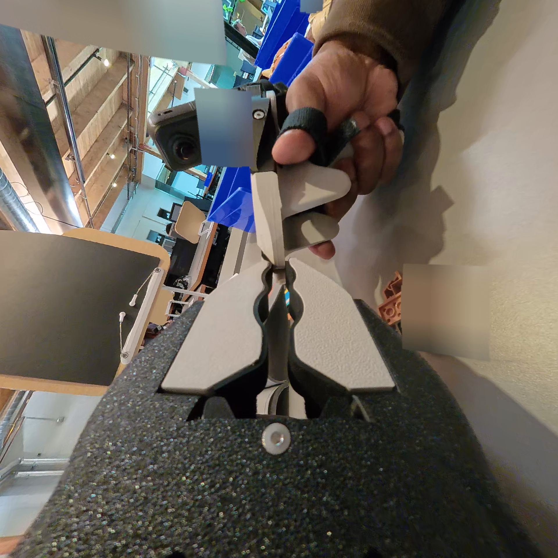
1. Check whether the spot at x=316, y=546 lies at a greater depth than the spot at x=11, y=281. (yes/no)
no
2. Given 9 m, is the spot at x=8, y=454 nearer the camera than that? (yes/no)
yes
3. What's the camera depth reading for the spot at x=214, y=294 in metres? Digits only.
0.099
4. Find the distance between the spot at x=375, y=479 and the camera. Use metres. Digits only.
0.044
